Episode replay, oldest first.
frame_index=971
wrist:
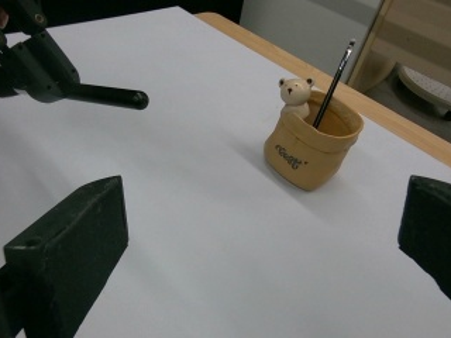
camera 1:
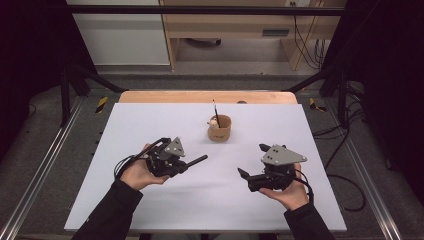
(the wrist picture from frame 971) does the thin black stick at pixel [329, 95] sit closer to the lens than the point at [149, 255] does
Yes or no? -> No.
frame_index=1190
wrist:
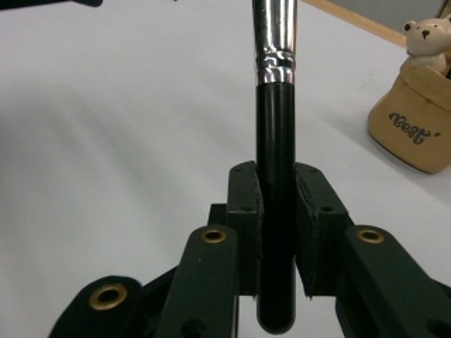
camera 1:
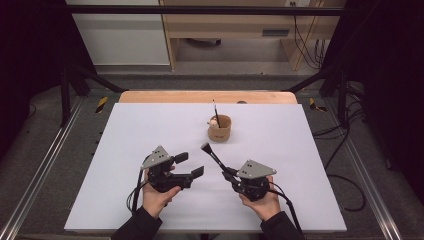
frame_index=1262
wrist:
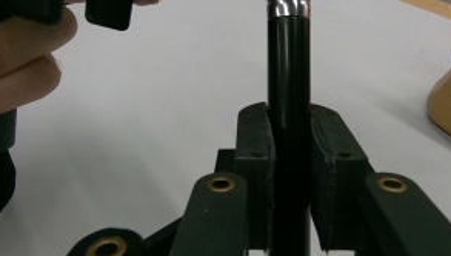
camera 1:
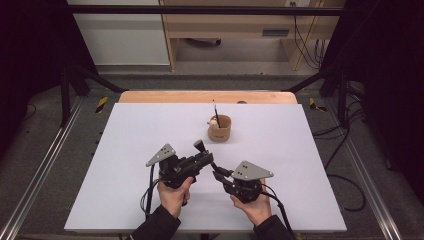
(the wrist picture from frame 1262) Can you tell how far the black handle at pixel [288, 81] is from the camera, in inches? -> 3.0
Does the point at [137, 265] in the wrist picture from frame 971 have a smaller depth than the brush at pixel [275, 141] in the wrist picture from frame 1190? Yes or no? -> No.
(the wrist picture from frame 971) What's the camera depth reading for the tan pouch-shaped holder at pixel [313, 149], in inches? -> 11.1
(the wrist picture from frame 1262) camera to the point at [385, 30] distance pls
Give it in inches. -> 14.6
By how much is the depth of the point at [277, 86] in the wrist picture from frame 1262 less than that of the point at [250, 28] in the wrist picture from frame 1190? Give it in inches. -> 13.1
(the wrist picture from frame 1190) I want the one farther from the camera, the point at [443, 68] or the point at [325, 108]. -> point at [325, 108]
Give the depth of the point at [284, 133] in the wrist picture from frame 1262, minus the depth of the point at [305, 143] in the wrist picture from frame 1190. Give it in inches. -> -7.1
